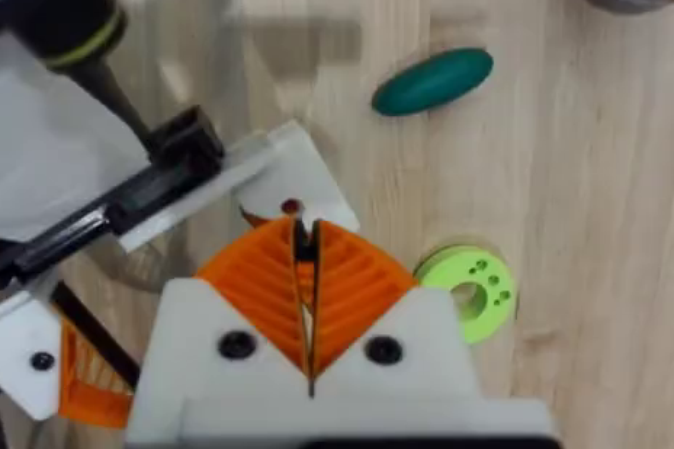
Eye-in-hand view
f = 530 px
Query: For my lab report, what is the width of the dark green oblong vegetable at (x=451, y=74) in cm?
Result: 3.2
Query: Give me the longest visible dimension of the dark green oblong vegetable at (x=451, y=74). Measure in cm.
Result: 9.0
